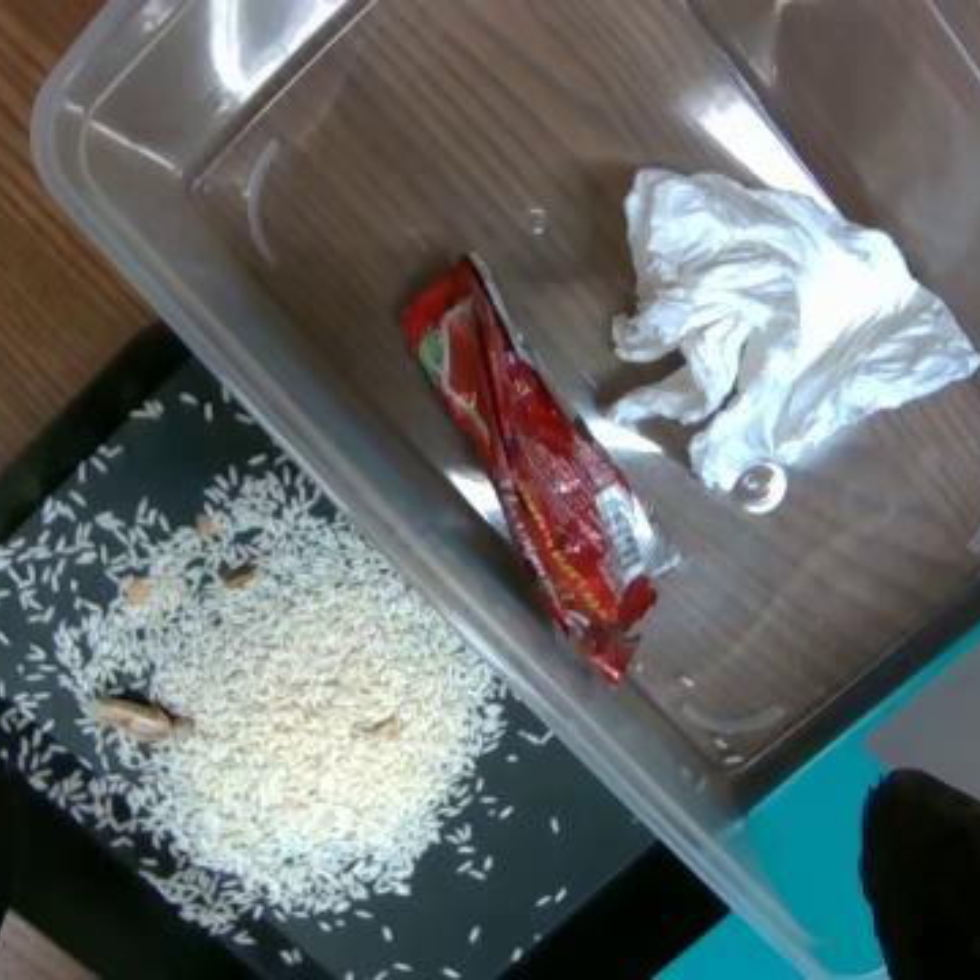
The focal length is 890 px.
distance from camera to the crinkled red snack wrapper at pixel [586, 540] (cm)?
approximately 29.0 centimetres

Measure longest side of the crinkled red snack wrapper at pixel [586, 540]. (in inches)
approximately 5.2 inches

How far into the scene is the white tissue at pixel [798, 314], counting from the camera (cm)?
approximately 24.7 centimetres

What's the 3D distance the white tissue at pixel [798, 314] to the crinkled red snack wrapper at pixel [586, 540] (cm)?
approximately 9.5 centimetres

